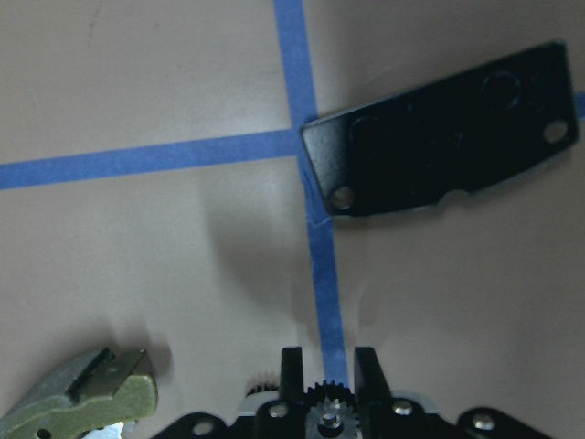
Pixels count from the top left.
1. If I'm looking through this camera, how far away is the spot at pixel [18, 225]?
17.3 centimeters
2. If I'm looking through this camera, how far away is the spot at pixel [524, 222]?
16.0 centimeters
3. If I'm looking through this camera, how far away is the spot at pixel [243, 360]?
18.3 centimeters
